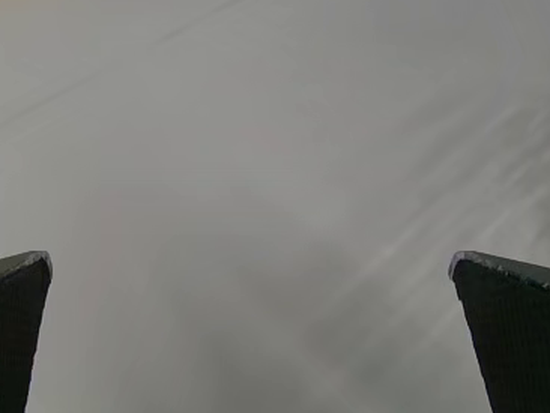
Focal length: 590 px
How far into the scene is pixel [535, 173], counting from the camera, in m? 0.26 m
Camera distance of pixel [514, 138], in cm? 28 cm
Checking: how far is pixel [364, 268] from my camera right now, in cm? 23 cm
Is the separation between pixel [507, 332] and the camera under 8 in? yes
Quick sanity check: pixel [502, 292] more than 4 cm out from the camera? yes
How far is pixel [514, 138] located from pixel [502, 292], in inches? 8 in
